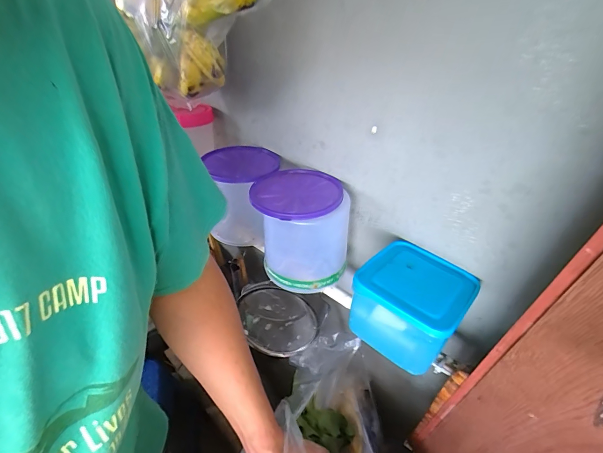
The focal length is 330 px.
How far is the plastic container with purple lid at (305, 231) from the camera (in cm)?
54.4
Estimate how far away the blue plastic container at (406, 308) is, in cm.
44.4
